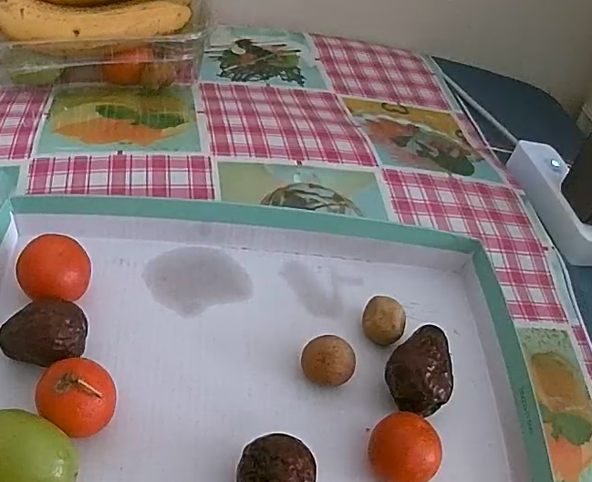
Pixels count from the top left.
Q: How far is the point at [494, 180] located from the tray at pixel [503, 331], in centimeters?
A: 17.0
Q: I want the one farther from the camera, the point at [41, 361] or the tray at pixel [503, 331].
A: tray at pixel [503, 331]
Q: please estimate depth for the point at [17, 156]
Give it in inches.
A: 13.8
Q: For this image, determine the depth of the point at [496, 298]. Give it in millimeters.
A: 321
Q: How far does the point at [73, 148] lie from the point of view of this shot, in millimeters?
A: 363
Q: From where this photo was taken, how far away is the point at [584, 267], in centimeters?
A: 41.6
